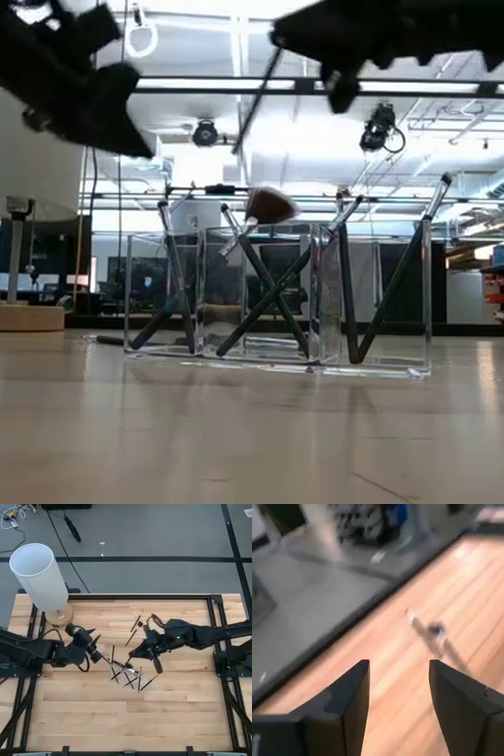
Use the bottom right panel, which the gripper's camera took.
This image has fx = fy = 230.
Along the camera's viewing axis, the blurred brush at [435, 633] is 0.39 m out.
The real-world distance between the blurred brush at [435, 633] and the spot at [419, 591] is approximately 0.14 m.
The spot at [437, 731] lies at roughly 0.27 m from the camera.
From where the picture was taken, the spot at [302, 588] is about 2.73 m away.
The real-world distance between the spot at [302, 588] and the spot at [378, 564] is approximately 0.96 m.
